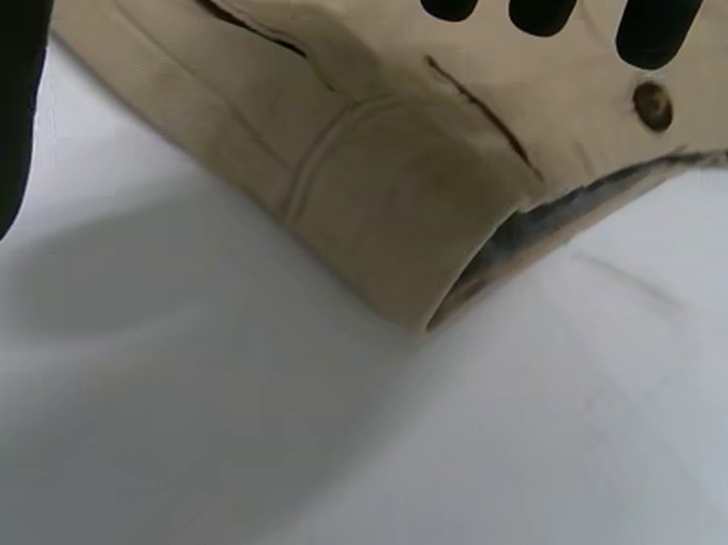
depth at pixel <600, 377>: 19.3 cm.
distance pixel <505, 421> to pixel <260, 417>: 6.0 cm.
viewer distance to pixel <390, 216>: 17.6 cm.
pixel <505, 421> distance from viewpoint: 17.1 cm.
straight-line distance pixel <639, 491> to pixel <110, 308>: 12.9 cm.
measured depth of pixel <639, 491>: 17.7 cm.
